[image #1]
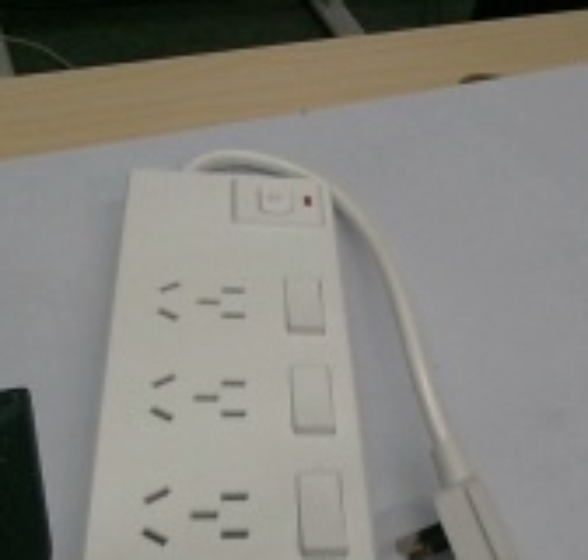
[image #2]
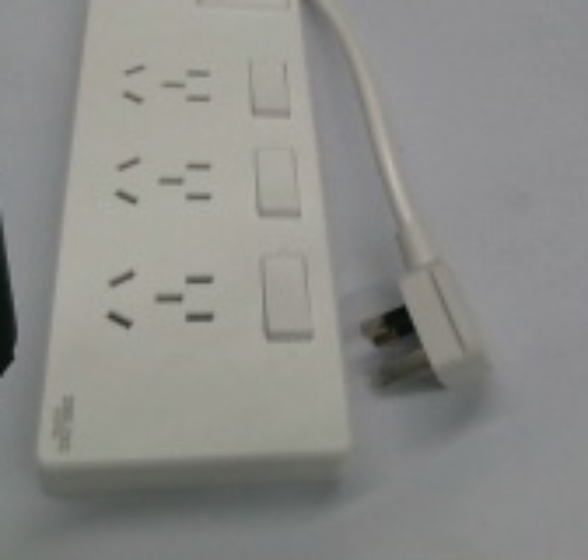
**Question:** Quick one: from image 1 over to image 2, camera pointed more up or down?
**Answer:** down

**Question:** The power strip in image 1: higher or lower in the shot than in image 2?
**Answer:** lower

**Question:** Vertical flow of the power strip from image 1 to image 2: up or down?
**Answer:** up

